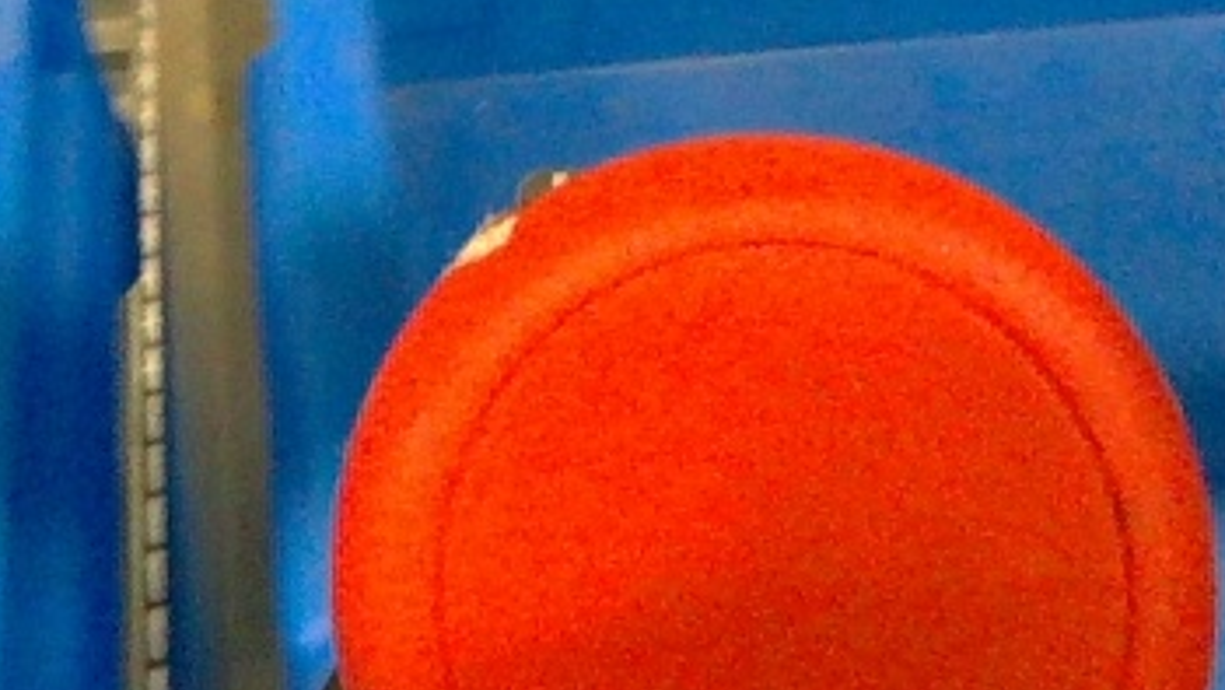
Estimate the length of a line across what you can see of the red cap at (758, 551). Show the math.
Physical size ≈ 4.1 cm
Opposite edges: (334, 551), (1216, 551)
Apparent size = 1216 - 334 = 882 px
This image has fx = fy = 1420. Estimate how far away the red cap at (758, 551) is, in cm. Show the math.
Distance from the camera = focal length * physical size / apparent size = 1420 * 4.1 / 882 = 6.6 cm
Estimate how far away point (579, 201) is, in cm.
6.5
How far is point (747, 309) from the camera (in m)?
0.063
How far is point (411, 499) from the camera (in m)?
0.063
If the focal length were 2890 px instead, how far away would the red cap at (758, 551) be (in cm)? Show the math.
Distance from the camera = focal length * physical size / apparent size = 2890 * 4.1 / 882 = 13.4 cm
